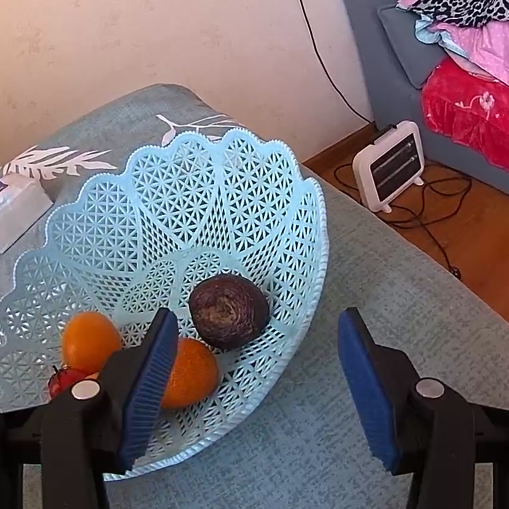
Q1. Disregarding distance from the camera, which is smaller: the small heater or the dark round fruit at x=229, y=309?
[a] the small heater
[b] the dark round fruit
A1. b

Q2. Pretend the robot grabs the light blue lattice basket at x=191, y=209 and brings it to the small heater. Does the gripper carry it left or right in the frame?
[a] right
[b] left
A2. a

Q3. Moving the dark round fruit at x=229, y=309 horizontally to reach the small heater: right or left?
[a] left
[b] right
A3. b

